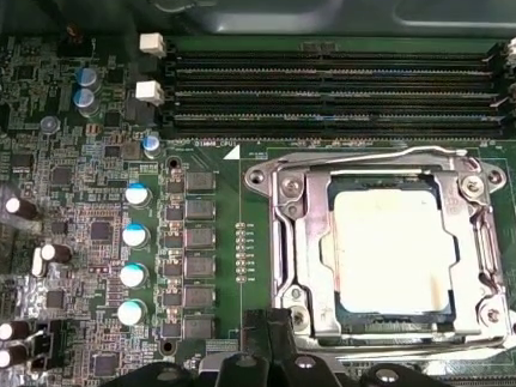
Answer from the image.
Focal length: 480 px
0.074m wide hole, the cpu pass or not
Answer yes or no.
Yes.
what depth is the motherboard at
[m]
0.182m.
Compute the norm of the vector from the cpu near [392, 257] to the motherboard near [217, 209]. [m]
0.067m.
